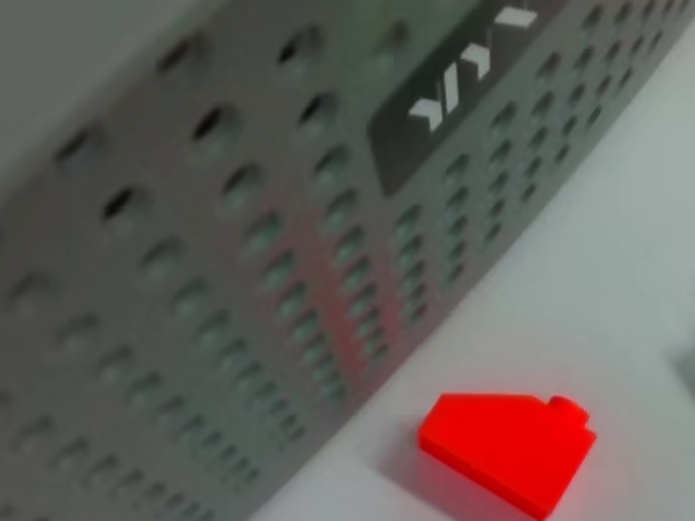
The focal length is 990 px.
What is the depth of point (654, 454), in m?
0.214
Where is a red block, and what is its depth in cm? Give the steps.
Pixel: (517, 445)
Edges: (444, 393), (574, 473)
Apparent size = sqrt((574 - 444)^2 + (473 - 393)^2) = 153 px
True size: about 3.0 cm
Depth = focal length * true size / apparent size = 990 * 3.0 / 153 = 19.4 cm
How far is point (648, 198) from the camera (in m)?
0.228
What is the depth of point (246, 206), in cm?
9.9
